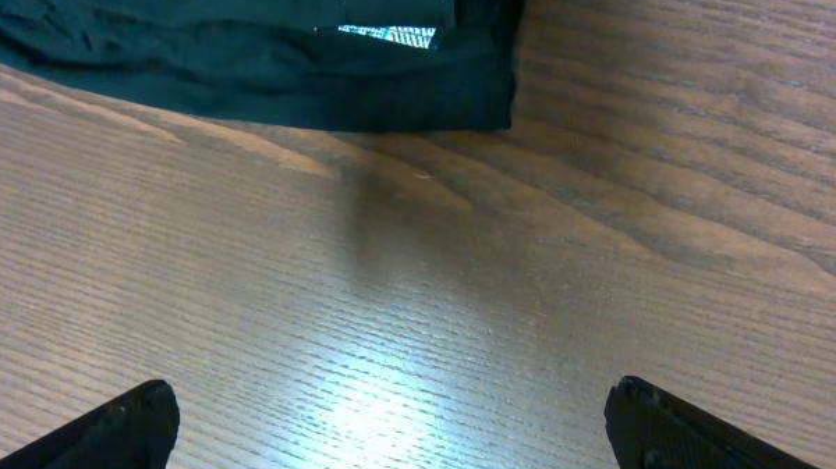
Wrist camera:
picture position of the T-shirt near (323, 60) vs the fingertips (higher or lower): higher
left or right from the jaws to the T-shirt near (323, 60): left
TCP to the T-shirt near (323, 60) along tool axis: 12.9 cm
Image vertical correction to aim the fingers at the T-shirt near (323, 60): up
